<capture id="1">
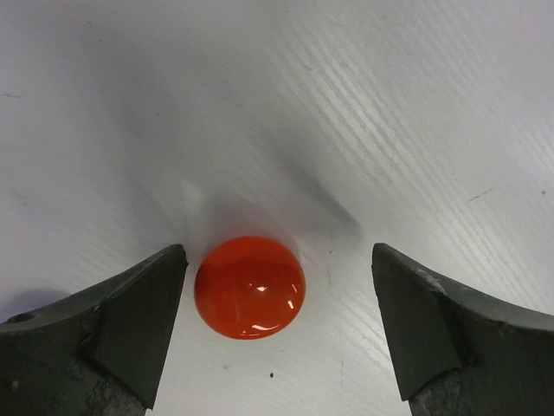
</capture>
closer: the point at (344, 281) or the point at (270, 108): The point at (270, 108).
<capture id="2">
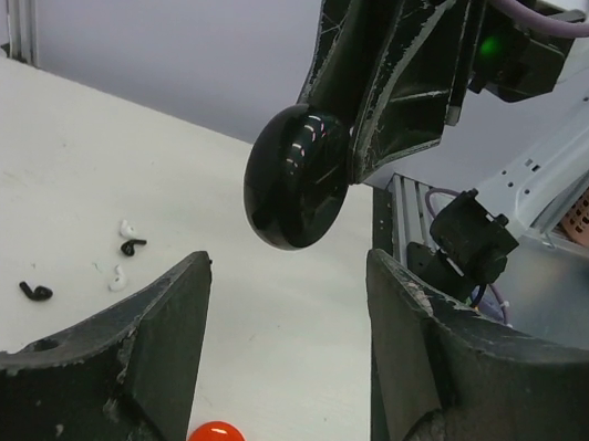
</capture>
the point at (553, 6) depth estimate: 11.7 inches.
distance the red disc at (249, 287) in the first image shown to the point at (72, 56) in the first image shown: 4.2 inches.
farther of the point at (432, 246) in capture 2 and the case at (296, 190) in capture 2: The point at (432, 246) in capture 2.
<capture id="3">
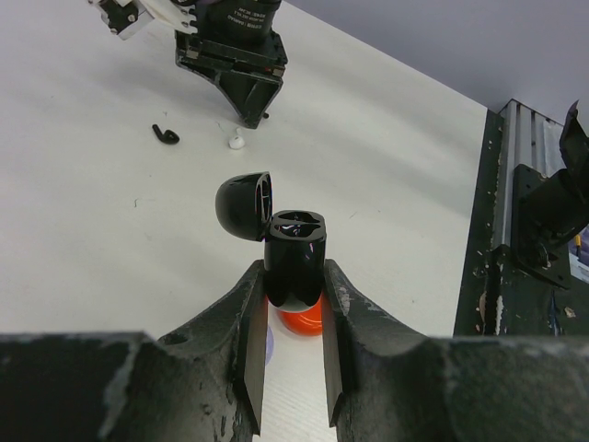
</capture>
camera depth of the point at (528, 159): 21.5 inches.
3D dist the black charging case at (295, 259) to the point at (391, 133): 16.0 inches.
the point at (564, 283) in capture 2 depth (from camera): 27.8 inches.
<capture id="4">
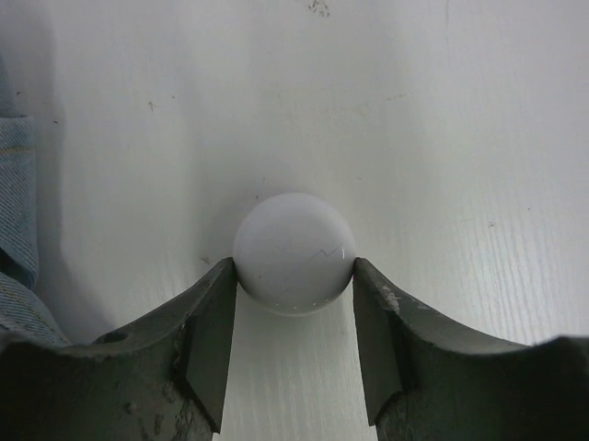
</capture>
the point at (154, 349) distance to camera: 2.5 inches.
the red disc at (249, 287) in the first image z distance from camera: 5.5 inches.
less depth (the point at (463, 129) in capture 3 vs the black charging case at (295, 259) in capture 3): The black charging case at (295, 259) in capture 3.
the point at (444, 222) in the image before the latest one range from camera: 16.3 inches.
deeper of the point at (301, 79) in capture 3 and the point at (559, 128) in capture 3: The point at (559, 128) in capture 3.
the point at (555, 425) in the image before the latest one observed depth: 1.2 inches.
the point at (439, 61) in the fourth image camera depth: 6.2 inches.
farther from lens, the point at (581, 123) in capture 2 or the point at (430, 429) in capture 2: The point at (581, 123) in capture 2.
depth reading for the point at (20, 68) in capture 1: 4.5 inches.
